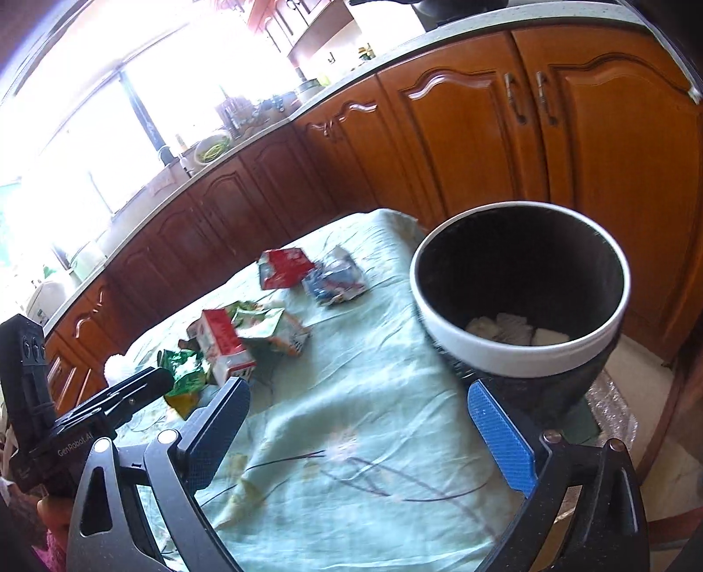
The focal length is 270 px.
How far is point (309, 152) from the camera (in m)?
1.41
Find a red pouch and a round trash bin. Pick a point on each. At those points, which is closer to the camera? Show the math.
Red pouch: pixel (284, 267), depth: about 35.3 cm
Round trash bin: pixel (543, 263), depth: about 26.4 cm
Depths: 26.4 < 35.3
Closer: round trash bin
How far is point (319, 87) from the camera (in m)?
1.26
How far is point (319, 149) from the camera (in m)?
1.28
